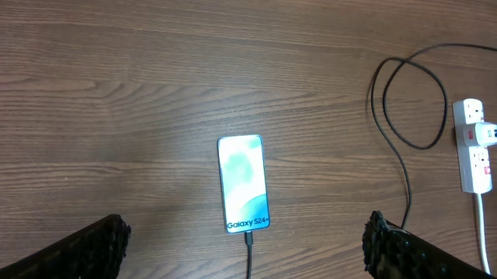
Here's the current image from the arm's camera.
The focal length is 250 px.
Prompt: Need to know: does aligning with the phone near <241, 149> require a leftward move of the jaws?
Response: yes

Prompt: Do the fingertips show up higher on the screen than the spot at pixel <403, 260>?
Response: yes

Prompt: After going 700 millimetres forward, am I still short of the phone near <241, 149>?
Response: no

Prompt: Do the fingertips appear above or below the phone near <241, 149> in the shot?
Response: below

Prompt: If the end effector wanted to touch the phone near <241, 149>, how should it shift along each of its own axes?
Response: 14 millimetres left, 129 millimetres down, 303 millimetres forward

